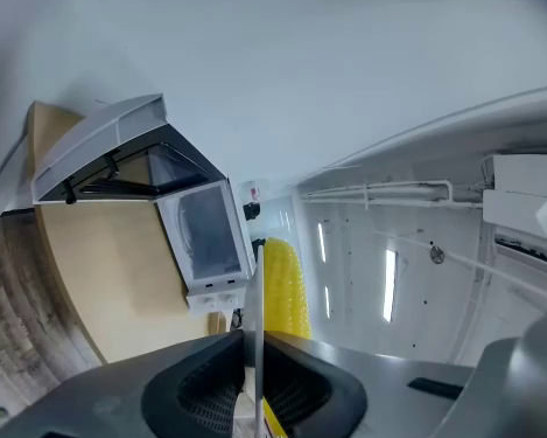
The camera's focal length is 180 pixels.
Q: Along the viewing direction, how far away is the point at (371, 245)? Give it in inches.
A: 148.4 in
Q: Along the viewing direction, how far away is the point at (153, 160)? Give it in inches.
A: 8.1 in
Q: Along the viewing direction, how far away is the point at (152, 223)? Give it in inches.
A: 16.8 in
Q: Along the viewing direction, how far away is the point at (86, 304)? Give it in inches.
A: 6.4 in
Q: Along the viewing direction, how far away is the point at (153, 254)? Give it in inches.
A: 15.6 in
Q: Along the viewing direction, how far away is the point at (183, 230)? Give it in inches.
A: 19.7 in
